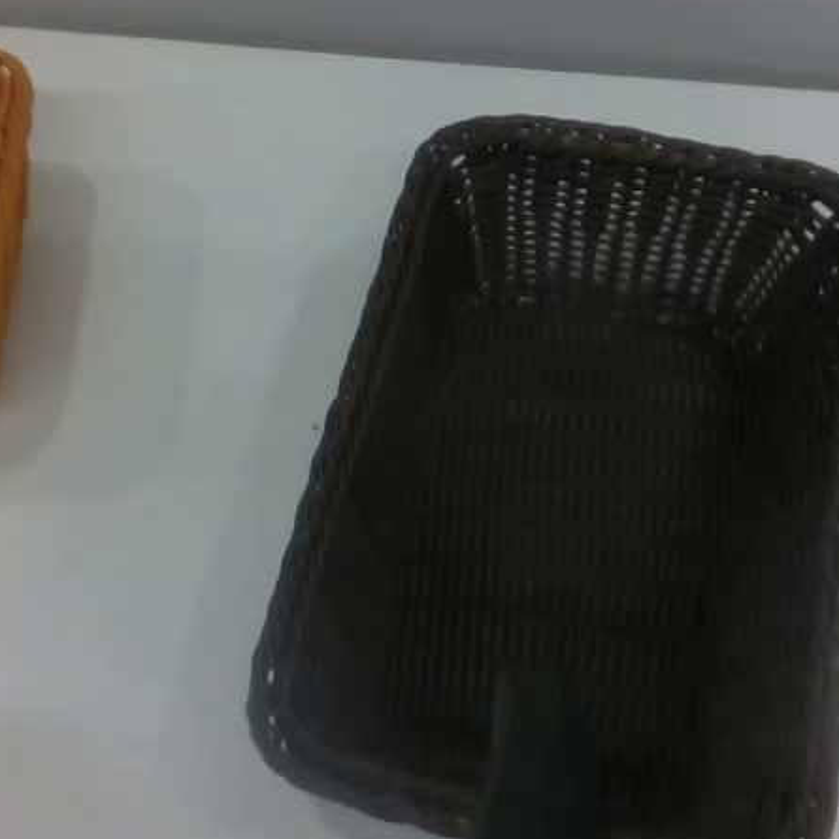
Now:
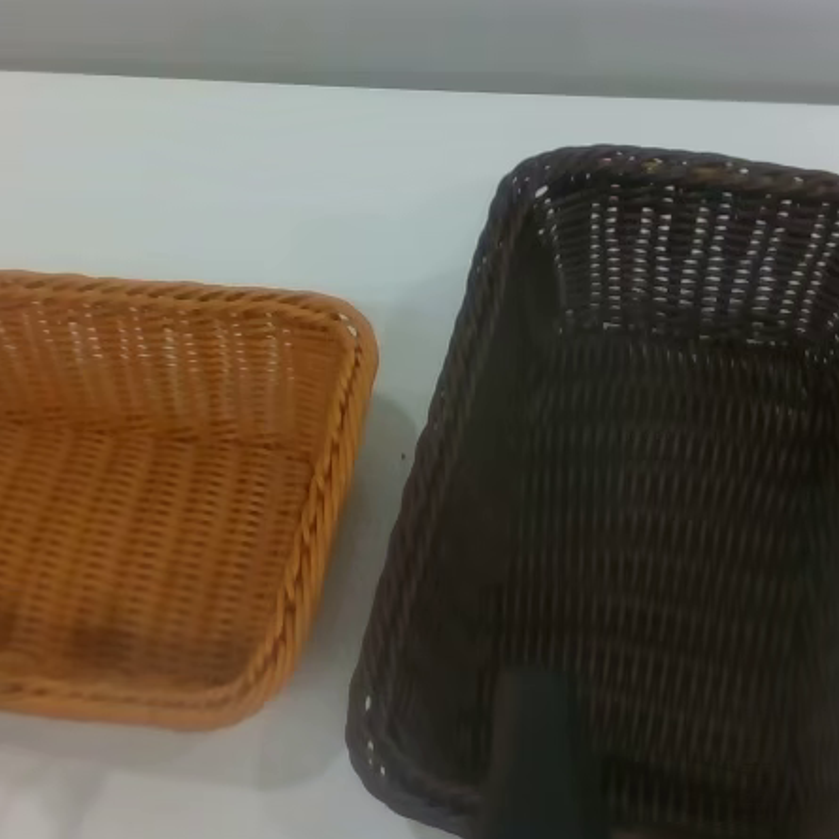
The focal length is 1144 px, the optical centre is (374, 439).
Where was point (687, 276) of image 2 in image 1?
[601, 251]
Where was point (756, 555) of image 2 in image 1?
[662, 531]
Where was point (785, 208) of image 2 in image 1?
[697, 185]
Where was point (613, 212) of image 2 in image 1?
[530, 184]
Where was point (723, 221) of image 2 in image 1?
[637, 196]
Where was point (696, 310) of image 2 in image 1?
[610, 286]
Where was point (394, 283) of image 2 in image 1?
[310, 252]
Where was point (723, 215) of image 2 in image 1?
[637, 191]
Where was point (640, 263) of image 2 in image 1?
[555, 237]
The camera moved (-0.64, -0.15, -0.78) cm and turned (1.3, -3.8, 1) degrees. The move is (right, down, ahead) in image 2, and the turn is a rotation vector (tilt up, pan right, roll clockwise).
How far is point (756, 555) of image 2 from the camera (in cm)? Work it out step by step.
In image 1: (662, 531)
Lens distortion: small
Corrected for the turn = (662, 531) rotated by (-1.3, 3.8, -1) degrees = (747, 553)
Disparity in x = 747 - 756 = -9 px, too small to triangulate
Depth: about 50.2 cm
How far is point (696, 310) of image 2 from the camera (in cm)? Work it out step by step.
In image 1: (610, 286)
Lens distortion: small
Corrected for the turn = (610, 286) rotated by (-1.3, 3.8, -1) degrees = (687, 305)
Disparity in x = 687 - 696 = -9 px, too small to triangulate
Depth: about 56.0 cm
